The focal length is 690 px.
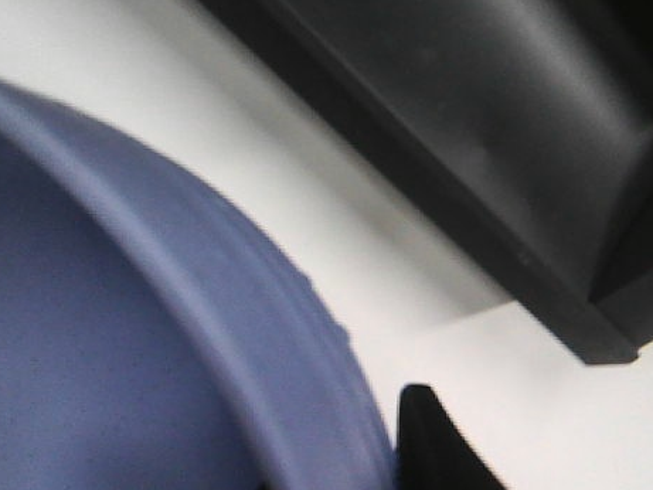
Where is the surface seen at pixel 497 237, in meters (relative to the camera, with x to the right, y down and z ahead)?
(0.076, -0.003, 0.303)

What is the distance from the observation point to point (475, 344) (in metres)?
0.43

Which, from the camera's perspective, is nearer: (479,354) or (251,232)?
(251,232)

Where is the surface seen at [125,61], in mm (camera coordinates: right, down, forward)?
(-92, -84, 329)

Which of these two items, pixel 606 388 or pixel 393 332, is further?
pixel 606 388

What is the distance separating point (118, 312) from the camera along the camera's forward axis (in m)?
0.16

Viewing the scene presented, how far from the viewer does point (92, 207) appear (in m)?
0.09

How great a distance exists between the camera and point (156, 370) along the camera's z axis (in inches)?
6.32

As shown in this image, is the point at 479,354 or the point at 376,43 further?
the point at 479,354

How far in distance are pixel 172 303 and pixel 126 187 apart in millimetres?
19

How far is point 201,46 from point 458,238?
147mm

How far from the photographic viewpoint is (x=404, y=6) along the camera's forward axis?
0.907ft

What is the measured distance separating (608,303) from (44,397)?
8.59 inches

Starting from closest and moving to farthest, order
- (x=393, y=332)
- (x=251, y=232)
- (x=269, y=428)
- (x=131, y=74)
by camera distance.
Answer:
1. (x=269, y=428)
2. (x=251, y=232)
3. (x=131, y=74)
4. (x=393, y=332)

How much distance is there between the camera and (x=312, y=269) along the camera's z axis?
0.40m

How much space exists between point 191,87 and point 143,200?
0.26 meters

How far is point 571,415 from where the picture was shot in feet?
1.51

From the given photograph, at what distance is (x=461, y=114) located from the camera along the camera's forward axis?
292mm

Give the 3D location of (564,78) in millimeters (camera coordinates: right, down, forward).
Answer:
(103, -72, 295)

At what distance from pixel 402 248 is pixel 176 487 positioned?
25.0 cm

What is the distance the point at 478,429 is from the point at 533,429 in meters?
0.04

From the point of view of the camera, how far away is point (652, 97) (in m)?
0.30

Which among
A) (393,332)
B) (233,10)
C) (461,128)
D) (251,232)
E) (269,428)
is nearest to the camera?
(269,428)
